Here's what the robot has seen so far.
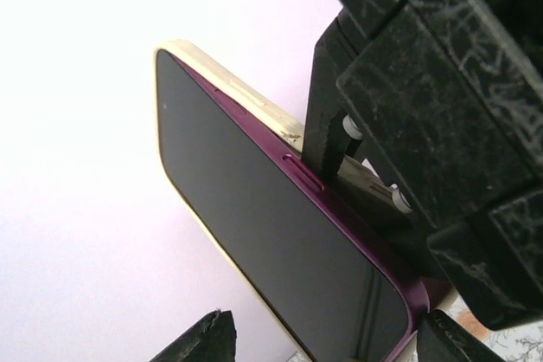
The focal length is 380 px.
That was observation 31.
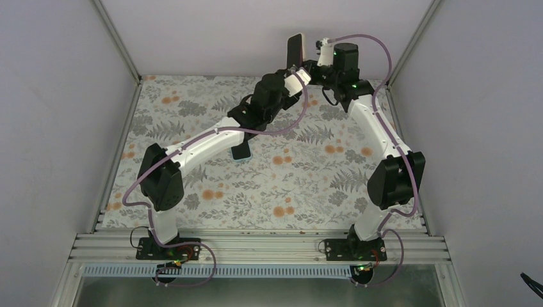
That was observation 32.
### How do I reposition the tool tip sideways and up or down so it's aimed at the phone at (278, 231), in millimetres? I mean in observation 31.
15 millimetres to the left and 10 millimetres up

